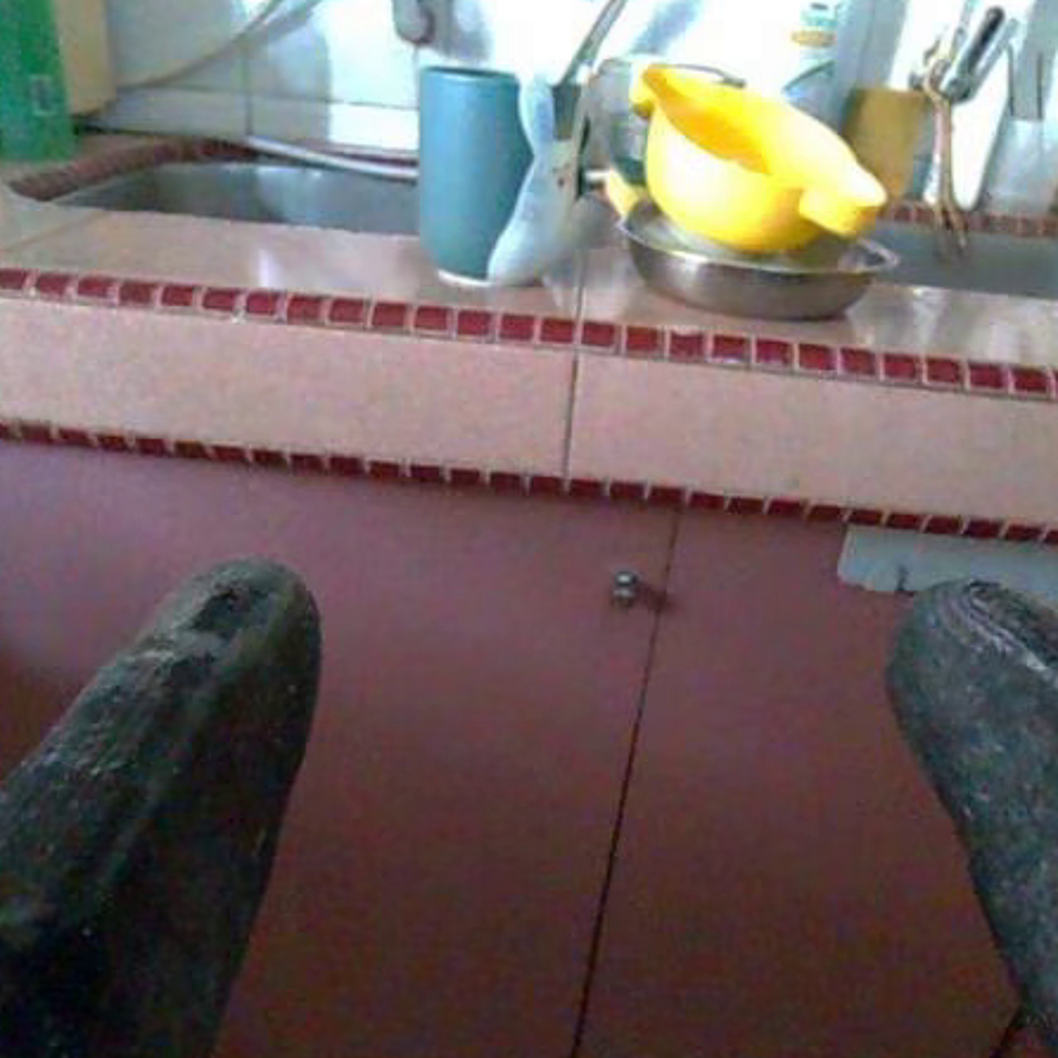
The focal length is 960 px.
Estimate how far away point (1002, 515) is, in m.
0.451
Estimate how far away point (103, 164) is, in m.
0.737
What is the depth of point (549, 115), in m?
0.437
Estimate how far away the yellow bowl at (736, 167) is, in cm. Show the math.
Physical span ≈ 11.6 cm
Endpoints: (648, 142), (878, 209)
Span in pixels = √((878 − 648)² + (209 − 142)²) = 240 px
Depth = focal length × physical span / span in pixels = 960 × 11.6 / 240 = 46.4 cm
